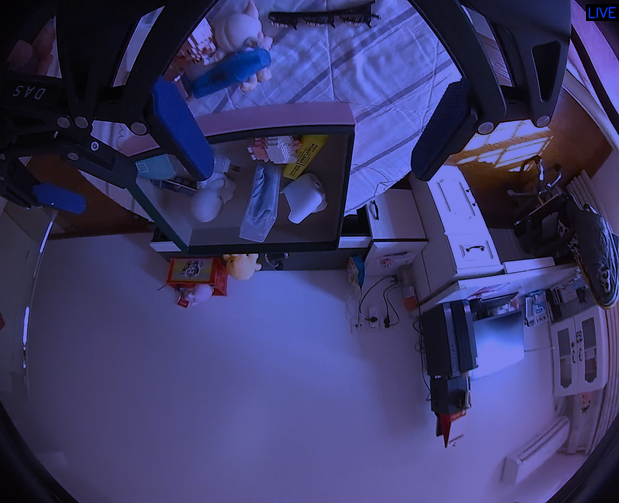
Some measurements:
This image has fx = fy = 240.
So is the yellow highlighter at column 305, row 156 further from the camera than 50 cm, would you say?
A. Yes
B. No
B.
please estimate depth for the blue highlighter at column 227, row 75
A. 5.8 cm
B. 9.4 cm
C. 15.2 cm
C.
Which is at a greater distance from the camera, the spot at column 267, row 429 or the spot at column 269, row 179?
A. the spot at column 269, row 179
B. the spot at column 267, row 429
B.
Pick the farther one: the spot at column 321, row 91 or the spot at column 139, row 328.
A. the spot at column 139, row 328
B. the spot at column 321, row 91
A.
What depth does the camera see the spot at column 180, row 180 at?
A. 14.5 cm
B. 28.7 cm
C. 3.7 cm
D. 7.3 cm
B.
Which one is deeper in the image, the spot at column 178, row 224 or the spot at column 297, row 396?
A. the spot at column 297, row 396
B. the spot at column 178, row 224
A.
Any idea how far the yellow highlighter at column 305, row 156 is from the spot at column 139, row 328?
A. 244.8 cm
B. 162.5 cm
B.
